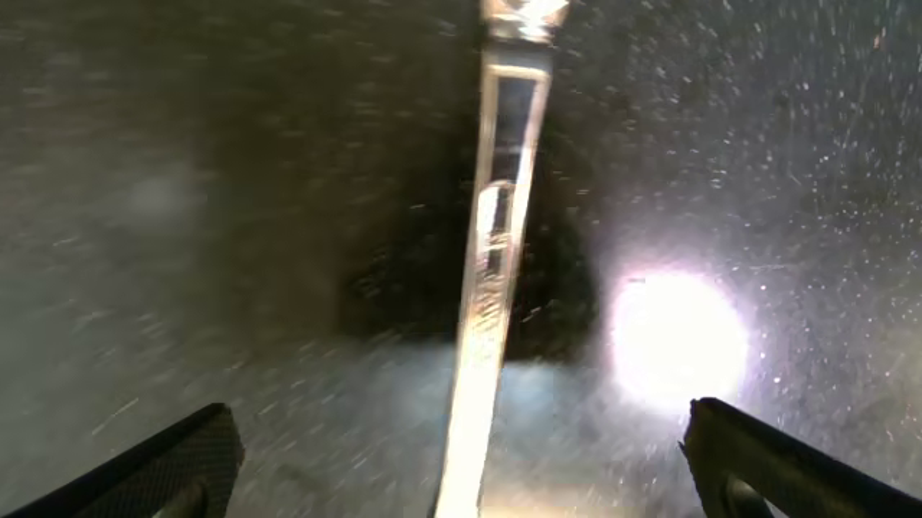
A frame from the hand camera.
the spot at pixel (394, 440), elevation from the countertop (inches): 0
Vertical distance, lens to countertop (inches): 5
